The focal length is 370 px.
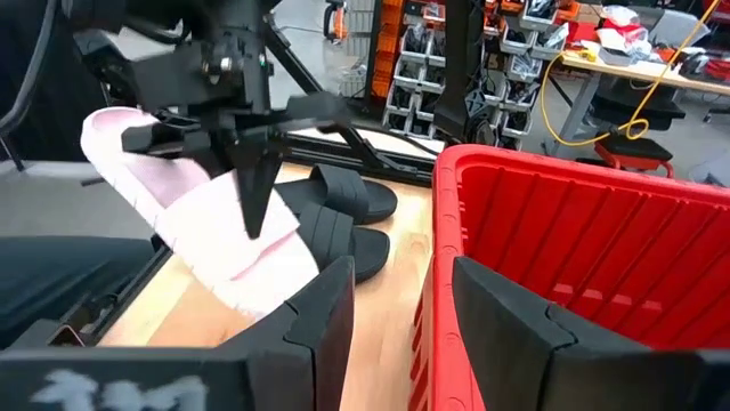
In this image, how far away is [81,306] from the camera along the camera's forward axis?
0.352 meters

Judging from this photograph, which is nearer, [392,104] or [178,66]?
[178,66]

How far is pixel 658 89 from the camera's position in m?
2.315

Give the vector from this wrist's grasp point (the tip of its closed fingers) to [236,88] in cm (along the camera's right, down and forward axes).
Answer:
(-10.0, -10.0, 14.5)

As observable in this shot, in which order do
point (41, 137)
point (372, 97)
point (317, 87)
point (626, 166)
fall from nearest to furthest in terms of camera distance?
point (317, 87), point (41, 137), point (626, 166), point (372, 97)

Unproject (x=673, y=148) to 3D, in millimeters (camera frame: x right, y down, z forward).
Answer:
(2458, -470, 2939)

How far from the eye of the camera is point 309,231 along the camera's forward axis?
0.443m

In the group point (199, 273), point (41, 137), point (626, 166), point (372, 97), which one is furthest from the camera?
point (372, 97)

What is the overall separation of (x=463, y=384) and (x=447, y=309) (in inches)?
1.54

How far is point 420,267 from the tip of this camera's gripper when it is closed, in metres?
0.399

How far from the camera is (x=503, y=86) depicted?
2.057 metres

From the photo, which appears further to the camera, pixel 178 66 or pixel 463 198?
pixel 463 198

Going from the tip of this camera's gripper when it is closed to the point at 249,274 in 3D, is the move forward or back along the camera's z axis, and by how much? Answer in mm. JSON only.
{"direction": "forward", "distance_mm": 184}

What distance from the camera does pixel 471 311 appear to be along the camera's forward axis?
9.0 centimetres

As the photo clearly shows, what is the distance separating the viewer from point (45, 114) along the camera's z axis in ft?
5.547

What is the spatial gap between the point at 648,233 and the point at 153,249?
56.5cm

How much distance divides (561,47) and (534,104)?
1.014ft

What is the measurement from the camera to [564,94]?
3.339 meters

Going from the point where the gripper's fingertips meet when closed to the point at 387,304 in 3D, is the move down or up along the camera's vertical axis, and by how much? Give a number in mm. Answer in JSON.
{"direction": "down", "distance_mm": 97}

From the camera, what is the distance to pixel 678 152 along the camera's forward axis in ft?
9.539

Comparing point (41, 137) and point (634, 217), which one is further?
point (41, 137)

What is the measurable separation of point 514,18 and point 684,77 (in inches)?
36.00

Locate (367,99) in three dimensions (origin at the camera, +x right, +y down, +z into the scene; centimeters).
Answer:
(0.9, -75.3, 259.4)

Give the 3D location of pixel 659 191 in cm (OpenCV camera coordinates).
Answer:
(26.0, -1.5, 32.5)

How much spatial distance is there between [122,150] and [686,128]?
14.378 feet

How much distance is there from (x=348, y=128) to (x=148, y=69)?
39.6 centimetres

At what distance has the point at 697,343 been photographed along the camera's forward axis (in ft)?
1.366
